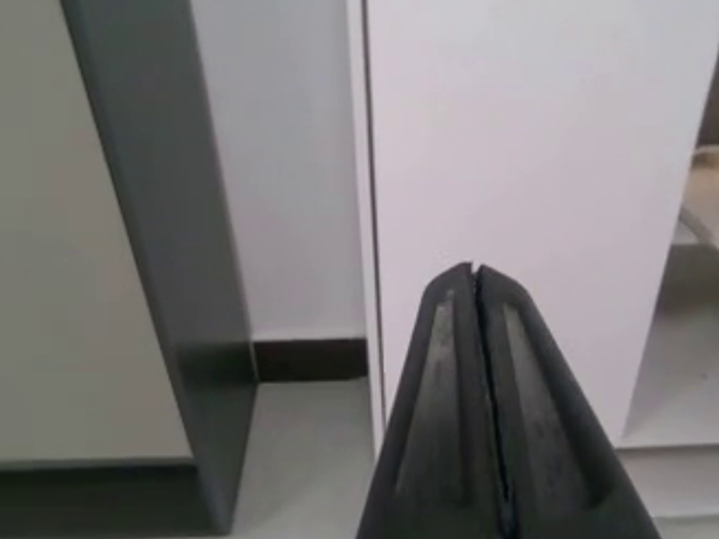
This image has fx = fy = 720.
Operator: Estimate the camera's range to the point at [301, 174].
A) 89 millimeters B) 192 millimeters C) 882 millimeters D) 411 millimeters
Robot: C
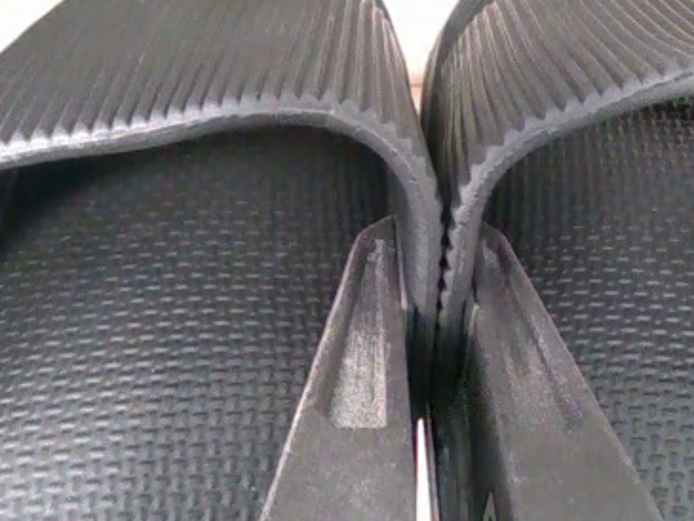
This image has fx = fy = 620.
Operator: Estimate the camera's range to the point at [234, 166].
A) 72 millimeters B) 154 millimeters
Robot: B
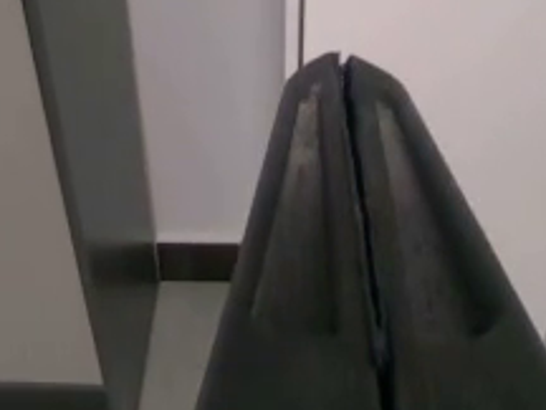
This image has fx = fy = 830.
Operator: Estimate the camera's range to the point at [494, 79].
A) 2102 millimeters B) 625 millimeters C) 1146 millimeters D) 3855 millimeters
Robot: B
